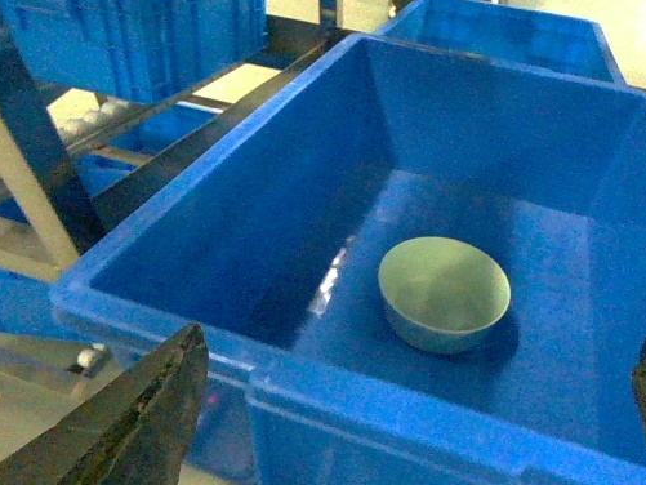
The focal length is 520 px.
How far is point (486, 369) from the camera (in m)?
0.47
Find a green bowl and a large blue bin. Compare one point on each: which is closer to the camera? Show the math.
Green bowl: pixel (444, 292), depth ≈ 52.5 cm
Large blue bin: pixel (379, 430), depth ≈ 20.4 cm
Comparison: 20.4 < 52.5
Closer: large blue bin
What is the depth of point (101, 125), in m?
0.79
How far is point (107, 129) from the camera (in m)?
0.80
